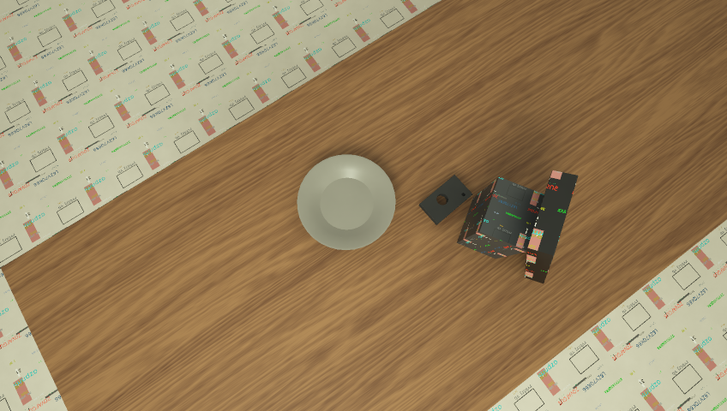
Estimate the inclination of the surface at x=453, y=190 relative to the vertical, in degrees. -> 90
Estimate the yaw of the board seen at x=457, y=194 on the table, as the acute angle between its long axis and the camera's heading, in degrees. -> 50
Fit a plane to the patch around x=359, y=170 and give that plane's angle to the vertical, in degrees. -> 61
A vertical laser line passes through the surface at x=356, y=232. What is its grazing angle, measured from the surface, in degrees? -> 62
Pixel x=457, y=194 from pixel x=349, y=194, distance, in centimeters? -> 16
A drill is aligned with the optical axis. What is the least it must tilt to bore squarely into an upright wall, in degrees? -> 77
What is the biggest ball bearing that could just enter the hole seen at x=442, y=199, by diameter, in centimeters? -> 2
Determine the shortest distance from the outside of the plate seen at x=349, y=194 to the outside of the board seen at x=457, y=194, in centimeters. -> 4
